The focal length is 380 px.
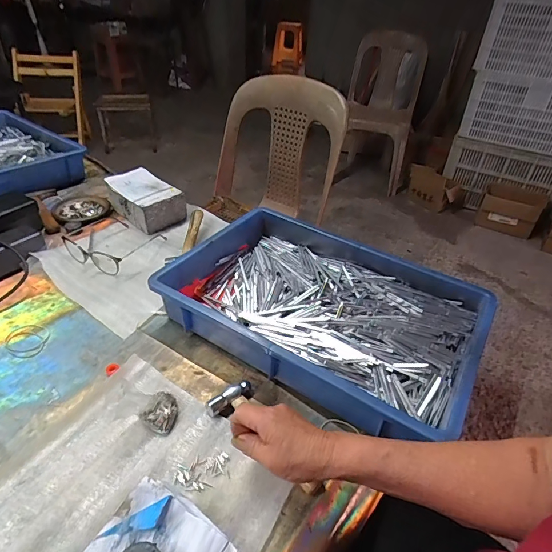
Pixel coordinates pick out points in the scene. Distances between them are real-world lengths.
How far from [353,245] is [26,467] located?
52.2 cm

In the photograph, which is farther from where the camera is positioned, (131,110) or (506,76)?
(131,110)

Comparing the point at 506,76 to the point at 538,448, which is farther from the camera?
the point at 506,76

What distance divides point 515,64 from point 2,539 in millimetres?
1770

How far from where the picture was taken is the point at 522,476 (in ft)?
0.991

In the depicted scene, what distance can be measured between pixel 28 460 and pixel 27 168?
615 mm

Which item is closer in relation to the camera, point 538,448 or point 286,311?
point 538,448

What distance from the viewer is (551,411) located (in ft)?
3.411

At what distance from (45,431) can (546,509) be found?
0.488m

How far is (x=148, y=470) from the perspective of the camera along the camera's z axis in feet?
1.337

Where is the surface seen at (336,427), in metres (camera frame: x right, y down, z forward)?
(0.073, 0.183, 0.462)

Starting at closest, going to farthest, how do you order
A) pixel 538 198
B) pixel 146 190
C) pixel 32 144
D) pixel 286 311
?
pixel 286 311 < pixel 146 190 < pixel 32 144 < pixel 538 198

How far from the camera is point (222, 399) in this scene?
1.532 feet

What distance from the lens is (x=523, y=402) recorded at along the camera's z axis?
1067 millimetres

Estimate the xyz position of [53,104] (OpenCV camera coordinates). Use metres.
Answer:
(-1.197, -0.921, 2.053)

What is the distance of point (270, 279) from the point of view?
2.107 feet

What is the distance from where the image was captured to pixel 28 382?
0.482m

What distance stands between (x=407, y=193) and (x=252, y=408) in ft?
5.783

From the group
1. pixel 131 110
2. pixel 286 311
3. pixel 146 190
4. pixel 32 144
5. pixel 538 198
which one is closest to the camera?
pixel 286 311

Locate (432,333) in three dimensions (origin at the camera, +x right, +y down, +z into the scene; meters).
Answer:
(0.214, 0.079, 0.523)

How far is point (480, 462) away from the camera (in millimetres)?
316

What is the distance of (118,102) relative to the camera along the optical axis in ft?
6.677

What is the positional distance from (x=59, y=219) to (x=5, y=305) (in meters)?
0.235
